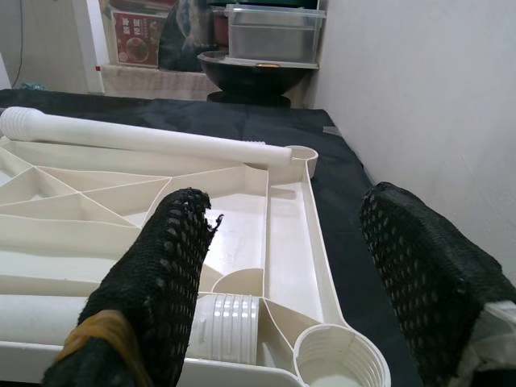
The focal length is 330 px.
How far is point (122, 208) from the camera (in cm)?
34.1
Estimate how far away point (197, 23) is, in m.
1.195
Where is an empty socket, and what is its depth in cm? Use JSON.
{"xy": [339, 367], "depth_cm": 19.6}
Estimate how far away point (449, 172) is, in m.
0.304
